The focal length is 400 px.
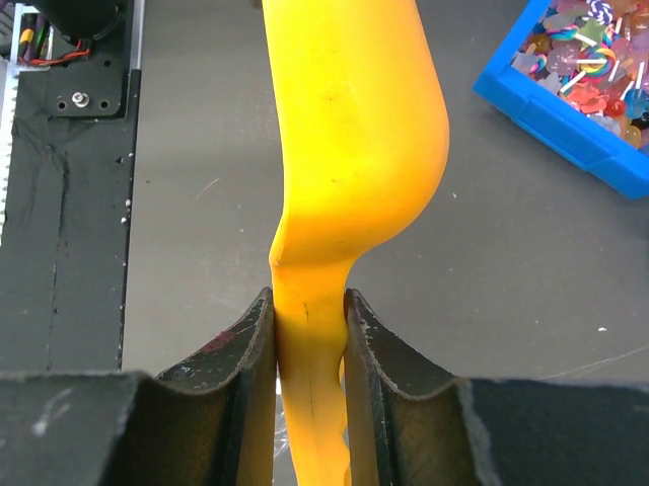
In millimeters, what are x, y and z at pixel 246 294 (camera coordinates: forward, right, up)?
(340, -66, -41)

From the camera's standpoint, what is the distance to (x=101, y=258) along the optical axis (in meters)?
0.347

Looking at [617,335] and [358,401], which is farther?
[617,335]

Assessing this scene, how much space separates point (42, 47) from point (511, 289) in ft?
1.576

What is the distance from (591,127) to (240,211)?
0.915ft

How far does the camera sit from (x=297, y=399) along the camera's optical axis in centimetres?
13.3

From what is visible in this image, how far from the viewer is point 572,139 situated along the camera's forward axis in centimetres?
29.3

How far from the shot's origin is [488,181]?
1.108 feet

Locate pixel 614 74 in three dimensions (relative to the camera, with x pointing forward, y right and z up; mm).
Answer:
(308, 227, 135)

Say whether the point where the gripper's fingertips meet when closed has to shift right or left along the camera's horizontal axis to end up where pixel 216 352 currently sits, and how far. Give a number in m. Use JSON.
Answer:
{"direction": "left", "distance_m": 0.021}

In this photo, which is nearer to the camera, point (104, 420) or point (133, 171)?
point (104, 420)

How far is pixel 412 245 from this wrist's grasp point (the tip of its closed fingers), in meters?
0.203

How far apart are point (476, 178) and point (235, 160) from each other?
21.0cm

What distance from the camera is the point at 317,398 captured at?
5.22 inches

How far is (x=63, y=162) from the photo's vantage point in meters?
0.358

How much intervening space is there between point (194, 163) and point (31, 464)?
1.153ft

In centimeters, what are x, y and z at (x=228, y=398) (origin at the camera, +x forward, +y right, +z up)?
(5.9, -1.4, -2.3)

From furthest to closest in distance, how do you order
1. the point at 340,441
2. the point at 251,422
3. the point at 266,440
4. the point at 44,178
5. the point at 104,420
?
the point at 44,178 → the point at 340,441 → the point at 266,440 → the point at 251,422 → the point at 104,420

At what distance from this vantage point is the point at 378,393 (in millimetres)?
64

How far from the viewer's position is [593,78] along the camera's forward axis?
0.307 metres

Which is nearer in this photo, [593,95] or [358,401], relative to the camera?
[358,401]

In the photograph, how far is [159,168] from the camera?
357 mm

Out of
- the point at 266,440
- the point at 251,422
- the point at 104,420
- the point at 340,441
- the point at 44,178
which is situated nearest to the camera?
the point at 104,420

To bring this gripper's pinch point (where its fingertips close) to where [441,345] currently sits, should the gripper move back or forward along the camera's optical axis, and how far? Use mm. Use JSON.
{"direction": "forward", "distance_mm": 176}

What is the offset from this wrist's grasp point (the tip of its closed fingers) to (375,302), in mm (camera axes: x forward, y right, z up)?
(183, 47, -27)

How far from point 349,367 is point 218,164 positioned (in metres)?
0.285
